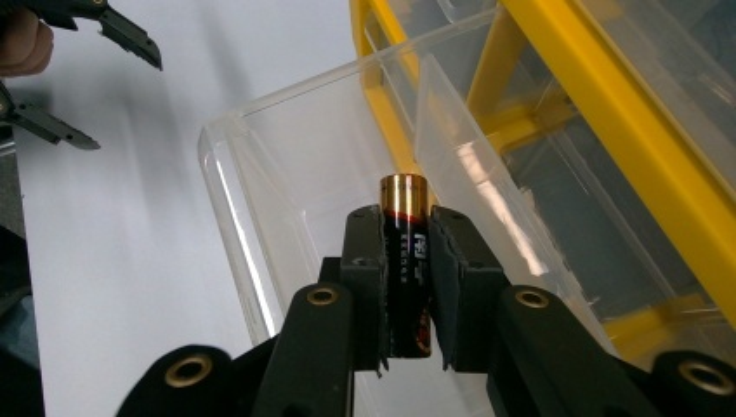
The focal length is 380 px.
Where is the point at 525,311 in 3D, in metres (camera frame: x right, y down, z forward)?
(0.027, 0.018, 0.064)

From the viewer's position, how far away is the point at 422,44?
4.69 inches

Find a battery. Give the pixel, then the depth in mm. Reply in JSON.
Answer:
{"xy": [405, 261], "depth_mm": 96}

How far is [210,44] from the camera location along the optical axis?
384 mm

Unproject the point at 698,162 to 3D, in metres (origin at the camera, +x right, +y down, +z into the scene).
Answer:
(0.074, -0.010, 0.083)

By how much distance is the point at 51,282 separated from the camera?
0.295m

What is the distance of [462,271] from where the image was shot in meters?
0.073

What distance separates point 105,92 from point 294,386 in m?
0.420

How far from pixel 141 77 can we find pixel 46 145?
0.341 feet

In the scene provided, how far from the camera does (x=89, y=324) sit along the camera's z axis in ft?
0.931

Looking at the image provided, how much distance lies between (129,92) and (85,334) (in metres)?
0.223

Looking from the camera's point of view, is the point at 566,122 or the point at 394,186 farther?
the point at 566,122

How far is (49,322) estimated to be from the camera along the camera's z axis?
11.16 inches

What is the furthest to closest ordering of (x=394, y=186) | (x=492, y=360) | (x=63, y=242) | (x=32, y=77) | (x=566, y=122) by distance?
1. (x=32, y=77)
2. (x=63, y=242)
3. (x=566, y=122)
4. (x=394, y=186)
5. (x=492, y=360)

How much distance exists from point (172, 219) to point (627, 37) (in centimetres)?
32.2

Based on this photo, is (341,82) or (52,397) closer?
(341,82)

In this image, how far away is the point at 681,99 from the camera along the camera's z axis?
0.276 feet

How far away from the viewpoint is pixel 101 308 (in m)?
0.288
